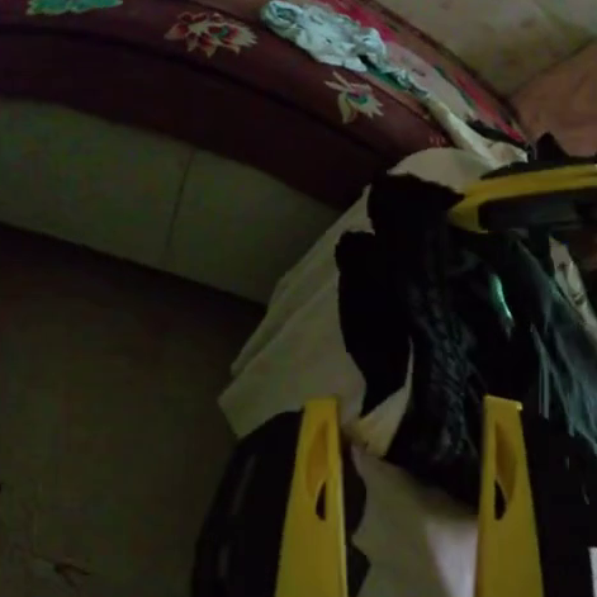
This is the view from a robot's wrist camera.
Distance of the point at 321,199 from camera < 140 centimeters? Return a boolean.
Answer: True
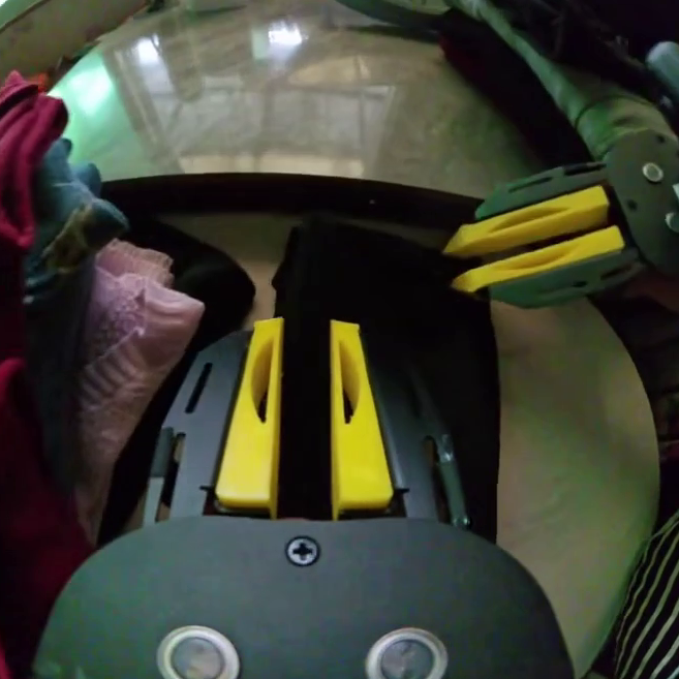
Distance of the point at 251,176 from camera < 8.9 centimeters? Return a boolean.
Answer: False
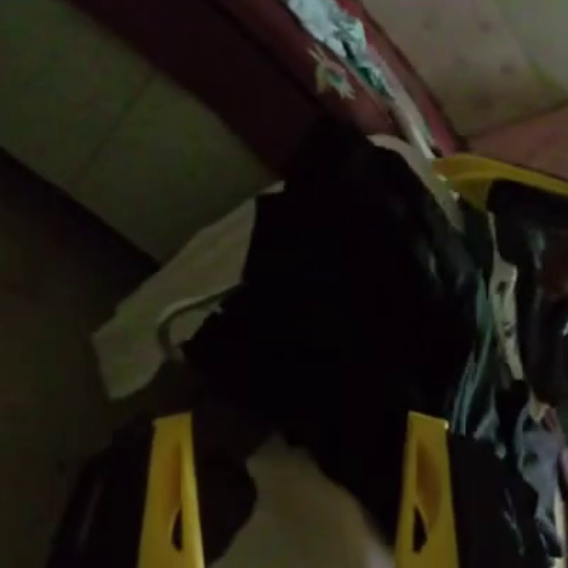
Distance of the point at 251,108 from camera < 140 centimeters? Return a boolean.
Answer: True
